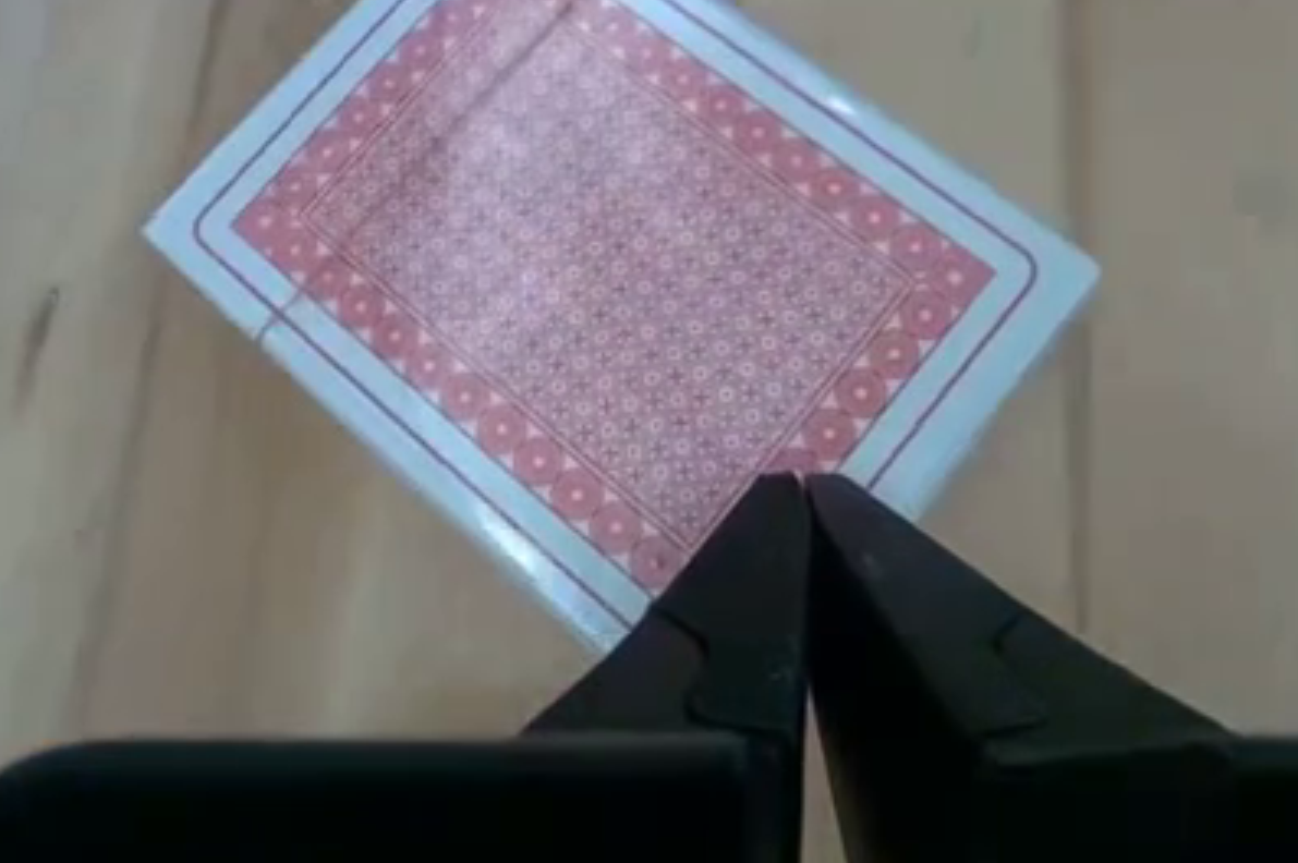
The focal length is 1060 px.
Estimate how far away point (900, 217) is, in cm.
13.0
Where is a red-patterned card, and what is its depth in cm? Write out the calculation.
Pixel: (619, 272)
Edge pixels: (425, 490), (802, 64)
Span in pixels = √((802 - 425)² + (490 - 64)²) = 569 px
Real span ≈ 7.1 cm
Distance from the camera = focal length × real span / span in pixels = 1060 × 7.1 / 569 = 13.2 cm
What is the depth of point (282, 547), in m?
0.128
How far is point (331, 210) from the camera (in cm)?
13.8
